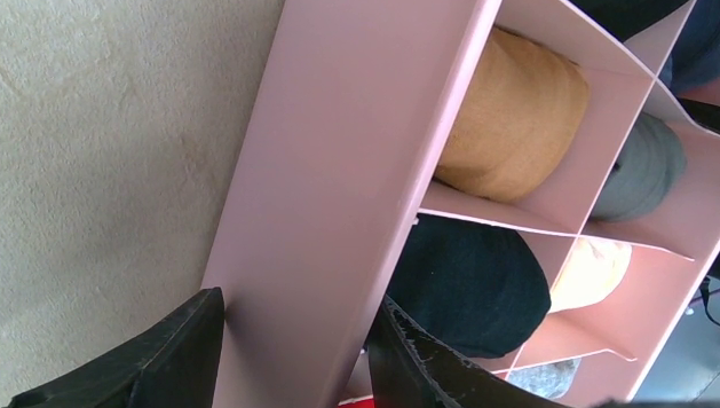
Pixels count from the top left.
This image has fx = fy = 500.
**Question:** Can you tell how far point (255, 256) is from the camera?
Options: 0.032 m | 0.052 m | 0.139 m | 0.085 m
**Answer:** 0.139 m

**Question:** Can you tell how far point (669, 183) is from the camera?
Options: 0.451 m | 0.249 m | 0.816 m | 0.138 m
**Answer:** 0.249 m

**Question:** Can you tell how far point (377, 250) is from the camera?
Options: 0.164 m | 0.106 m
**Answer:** 0.106 m

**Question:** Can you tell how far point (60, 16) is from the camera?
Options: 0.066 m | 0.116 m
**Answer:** 0.116 m

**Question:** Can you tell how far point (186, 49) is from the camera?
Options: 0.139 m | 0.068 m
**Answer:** 0.139 m

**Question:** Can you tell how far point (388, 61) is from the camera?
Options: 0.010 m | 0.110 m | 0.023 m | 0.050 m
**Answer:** 0.110 m

